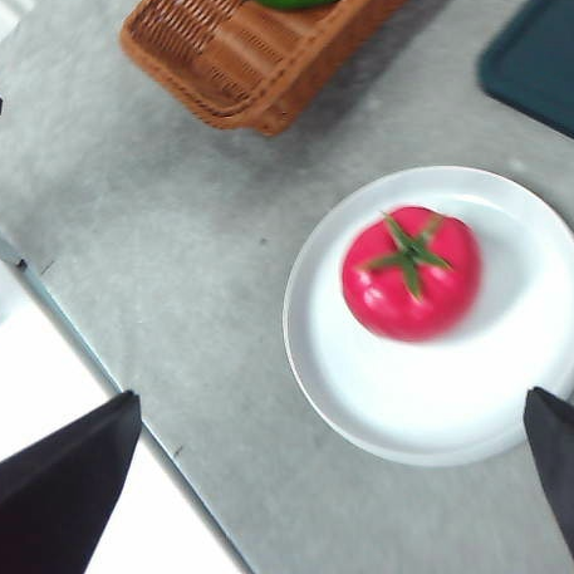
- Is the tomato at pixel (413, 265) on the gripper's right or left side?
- Right.
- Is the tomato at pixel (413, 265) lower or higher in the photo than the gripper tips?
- Higher.
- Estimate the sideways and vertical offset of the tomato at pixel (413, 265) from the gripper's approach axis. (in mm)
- Right 43 mm, then down 34 mm.
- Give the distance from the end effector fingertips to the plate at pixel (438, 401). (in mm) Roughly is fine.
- About 222 mm.
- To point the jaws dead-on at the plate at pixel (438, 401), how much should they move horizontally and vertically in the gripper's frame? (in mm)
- Right 62 mm, then down 119 mm.
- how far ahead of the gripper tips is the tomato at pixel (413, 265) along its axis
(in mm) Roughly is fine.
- About 178 mm.
